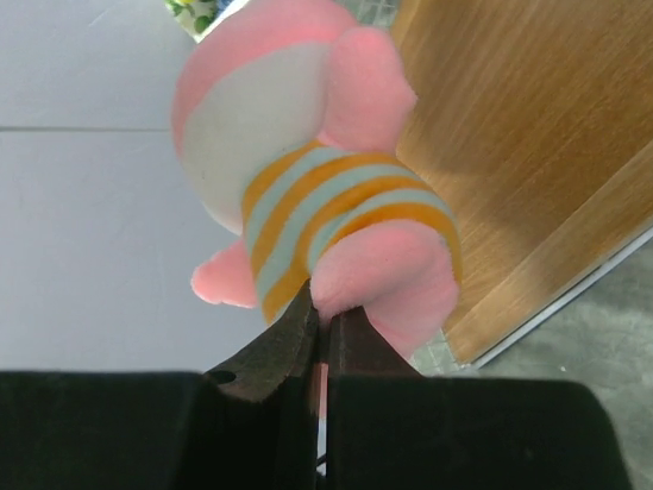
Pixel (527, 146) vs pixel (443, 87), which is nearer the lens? Weighing pixel (527, 146) against pixel (443, 87) for camera distance, the nearer is pixel (527, 146).
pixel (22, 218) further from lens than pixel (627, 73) Yes.
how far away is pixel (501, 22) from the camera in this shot The depth of pixel (501, 22) is 202 mm.
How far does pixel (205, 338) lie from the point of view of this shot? In this image, the depth of pixel (205, 338) is roughly 579 mm.
